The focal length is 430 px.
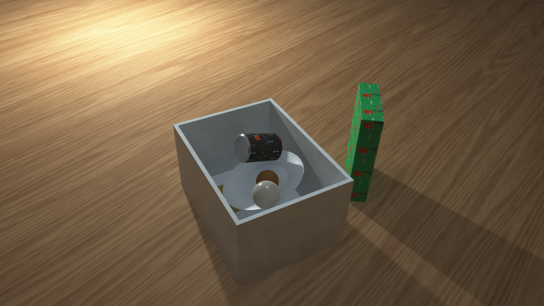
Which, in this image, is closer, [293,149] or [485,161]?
[293,149]

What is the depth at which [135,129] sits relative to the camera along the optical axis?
1505mm

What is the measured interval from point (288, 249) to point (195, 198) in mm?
299

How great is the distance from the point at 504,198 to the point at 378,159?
38.2 centimetres

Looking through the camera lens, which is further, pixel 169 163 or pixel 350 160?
pixel 169 163

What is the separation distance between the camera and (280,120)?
4.069 ft

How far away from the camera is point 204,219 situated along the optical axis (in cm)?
115.2

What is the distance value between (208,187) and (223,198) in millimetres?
75

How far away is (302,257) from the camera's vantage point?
109.0 cm

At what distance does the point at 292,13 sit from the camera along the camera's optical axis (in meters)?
2.376

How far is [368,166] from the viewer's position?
1.175m

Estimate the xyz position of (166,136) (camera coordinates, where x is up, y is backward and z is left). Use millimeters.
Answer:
(55, -1477, 359)

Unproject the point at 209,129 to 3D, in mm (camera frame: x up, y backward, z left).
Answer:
(67, -1214, 174)

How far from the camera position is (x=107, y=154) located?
1.396 metres

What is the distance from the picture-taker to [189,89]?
5.648ft

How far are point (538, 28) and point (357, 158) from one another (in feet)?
5.807

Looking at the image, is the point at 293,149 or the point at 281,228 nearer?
the point at 281,228
